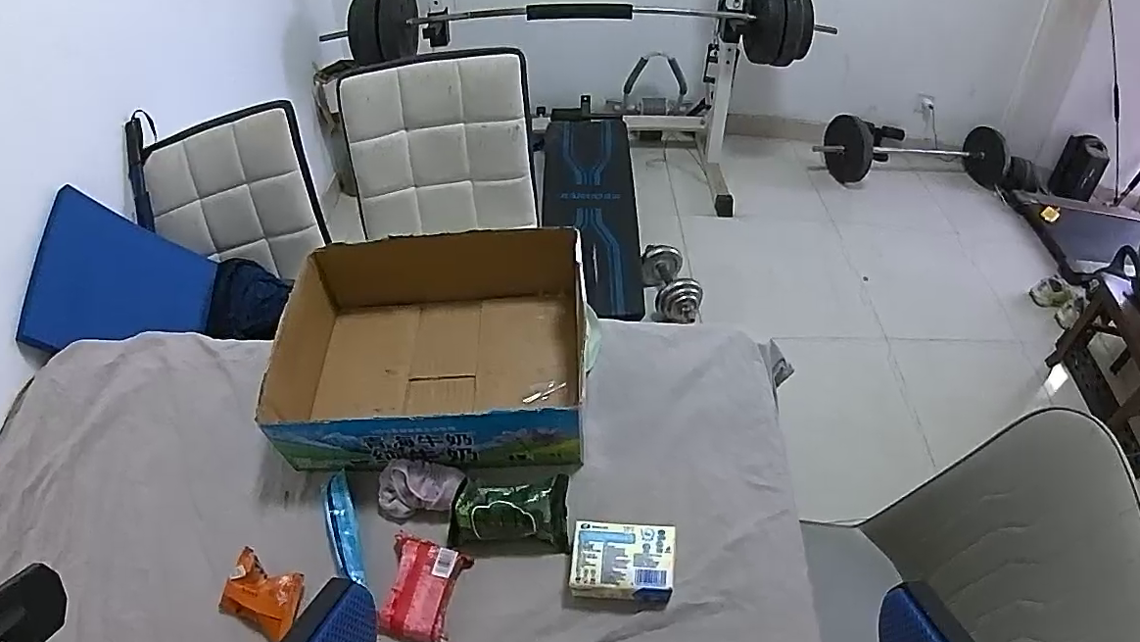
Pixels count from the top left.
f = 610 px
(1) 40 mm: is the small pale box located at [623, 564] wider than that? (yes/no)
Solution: yes
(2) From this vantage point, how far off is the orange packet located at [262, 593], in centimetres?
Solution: Roughly 37.8 cm from the viewpoint.
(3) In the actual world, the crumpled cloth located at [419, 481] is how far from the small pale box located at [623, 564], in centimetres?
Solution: About 16.8 cm.
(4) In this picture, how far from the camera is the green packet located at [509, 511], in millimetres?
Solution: Depth: 414 mm.
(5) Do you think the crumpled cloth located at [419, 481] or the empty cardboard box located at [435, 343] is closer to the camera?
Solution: The crumpled cloth is in front.
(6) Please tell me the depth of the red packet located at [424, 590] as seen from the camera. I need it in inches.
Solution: That's 15.2 in.
